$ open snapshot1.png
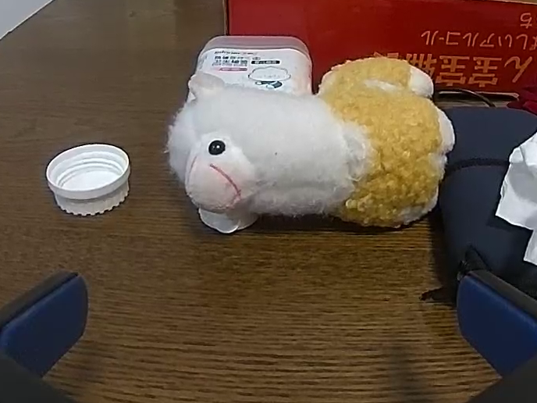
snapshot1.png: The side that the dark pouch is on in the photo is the right.
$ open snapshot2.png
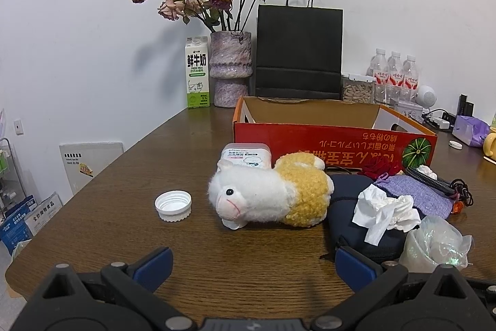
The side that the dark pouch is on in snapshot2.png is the right.
